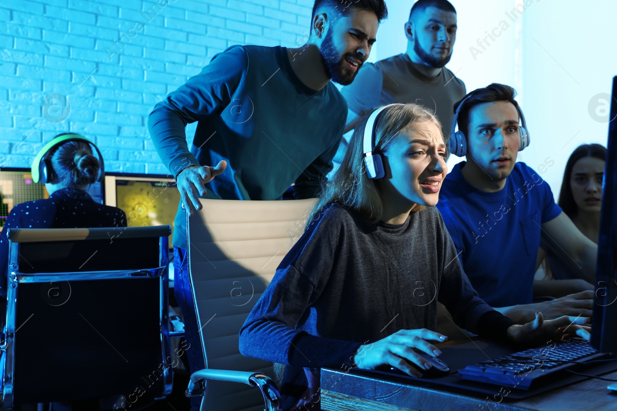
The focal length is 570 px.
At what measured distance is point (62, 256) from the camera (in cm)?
169

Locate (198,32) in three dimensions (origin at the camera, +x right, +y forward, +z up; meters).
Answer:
(-0.63, 3.26, 0.99)

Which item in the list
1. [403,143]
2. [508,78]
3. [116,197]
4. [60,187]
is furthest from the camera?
[508,78]

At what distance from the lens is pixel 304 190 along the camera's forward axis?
76.1 inches

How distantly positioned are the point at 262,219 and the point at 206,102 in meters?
0.55

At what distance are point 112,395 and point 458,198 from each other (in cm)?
123

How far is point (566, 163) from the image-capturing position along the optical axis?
6.88ft

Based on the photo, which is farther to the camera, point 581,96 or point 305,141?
point 581,96

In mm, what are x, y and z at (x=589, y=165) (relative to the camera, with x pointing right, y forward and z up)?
(1028, 2036, 147)

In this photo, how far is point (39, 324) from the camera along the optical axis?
1.71 meters

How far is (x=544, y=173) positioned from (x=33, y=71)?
2851 mm

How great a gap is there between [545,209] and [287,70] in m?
0.97

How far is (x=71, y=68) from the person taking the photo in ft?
9.27

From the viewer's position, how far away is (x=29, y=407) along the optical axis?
2.31 metres

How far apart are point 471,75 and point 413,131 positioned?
2673mm

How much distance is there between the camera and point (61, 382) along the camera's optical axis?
173 centimetres

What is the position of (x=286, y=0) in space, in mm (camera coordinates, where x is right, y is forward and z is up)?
(-138, 3615, 1309)

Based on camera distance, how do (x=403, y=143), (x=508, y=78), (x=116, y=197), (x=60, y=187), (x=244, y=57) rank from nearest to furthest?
(x=403, y=143), (x=244, y=57), (x=60, y=187), (x=116, y=197), (x=508, y=78)

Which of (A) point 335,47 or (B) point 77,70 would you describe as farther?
(B) point 77,70

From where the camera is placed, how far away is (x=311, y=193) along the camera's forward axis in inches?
75.7

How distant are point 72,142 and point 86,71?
743 millimetres

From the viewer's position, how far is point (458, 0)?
3586 millimetres

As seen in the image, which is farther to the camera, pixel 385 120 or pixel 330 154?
pixel 330 154
